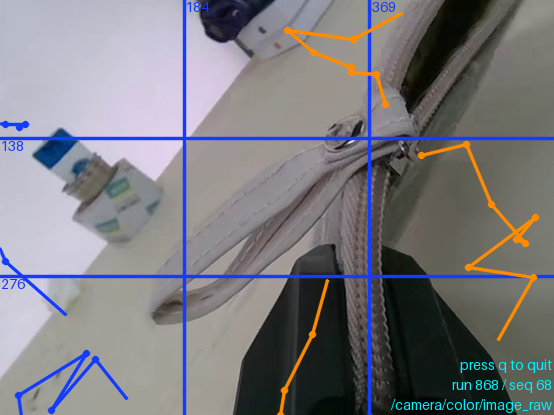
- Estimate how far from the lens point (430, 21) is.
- From the lens, point (430, 21) is about 0.096 m away.
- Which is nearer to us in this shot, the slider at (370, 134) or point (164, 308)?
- Checking the slider at (370, 134) against point (164, 308), the one with less depth is the slider at (370, 134).
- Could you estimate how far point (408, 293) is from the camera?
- Point (408, 293) sits 0.070 m from the camera.
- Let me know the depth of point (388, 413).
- The estimated depth of point (388, 413) from the camera is 0.061 m.
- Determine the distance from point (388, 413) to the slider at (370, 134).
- Straight-line distance, point (388, 413) to the slider at (370, 134): 0.044 m.
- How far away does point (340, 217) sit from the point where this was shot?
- The z-distance from the camera to point (340, 217) is 0.082 m.
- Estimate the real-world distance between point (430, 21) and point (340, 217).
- A string stretched from point (430, 21) to point (340, 217) would measure 0.048 m.
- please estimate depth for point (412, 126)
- Along the camera's viewing axis, point (412, 126) is 0.076 m out.
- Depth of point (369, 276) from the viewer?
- The depth of point (369, 276) is 0.070 m.
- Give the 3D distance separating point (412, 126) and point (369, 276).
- The distance of point (412, 126) from point (369, 276) is about 0.026 m.
